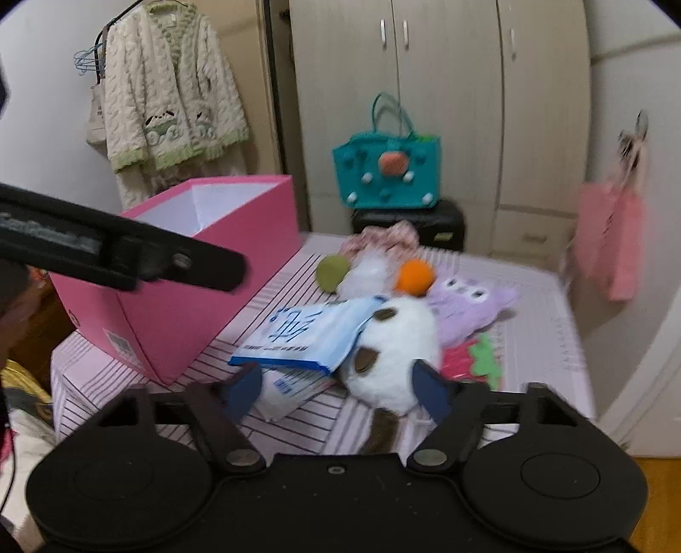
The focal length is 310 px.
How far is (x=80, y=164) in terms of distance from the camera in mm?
1026

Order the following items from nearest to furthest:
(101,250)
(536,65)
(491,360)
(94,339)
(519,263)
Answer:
(101,250) → (491,360) → (94,339) → (536,65) → (519,263)

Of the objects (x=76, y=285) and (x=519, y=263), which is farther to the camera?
(x=519, y=263)

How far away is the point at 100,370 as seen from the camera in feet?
0.886

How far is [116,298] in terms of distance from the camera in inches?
7.64

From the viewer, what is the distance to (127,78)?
2.082ft

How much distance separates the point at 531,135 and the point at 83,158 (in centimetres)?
185.3

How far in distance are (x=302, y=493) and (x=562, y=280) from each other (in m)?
1.207

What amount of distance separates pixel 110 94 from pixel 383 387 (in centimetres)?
107.6

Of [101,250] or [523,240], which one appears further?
[523,240]

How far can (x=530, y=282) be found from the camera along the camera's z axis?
359mm

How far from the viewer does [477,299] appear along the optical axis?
278 mm

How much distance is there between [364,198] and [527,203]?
0.601 metres

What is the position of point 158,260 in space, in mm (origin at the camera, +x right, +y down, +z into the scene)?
(-55, -11, 88)

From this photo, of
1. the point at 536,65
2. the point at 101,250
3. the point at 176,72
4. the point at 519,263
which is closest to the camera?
the point at 101,250

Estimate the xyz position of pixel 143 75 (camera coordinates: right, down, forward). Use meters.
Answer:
(-0.605, -0.696, 0.681)

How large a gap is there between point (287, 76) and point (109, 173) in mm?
982

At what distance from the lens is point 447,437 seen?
0.209ft

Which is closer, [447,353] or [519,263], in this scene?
[447,353]

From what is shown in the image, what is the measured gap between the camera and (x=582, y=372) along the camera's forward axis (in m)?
0.230

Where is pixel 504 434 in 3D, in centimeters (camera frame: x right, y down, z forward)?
(12.0, 9.8, 18.7)

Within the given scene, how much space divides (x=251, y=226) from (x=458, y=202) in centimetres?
90.6

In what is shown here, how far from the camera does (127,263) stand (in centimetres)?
8.0
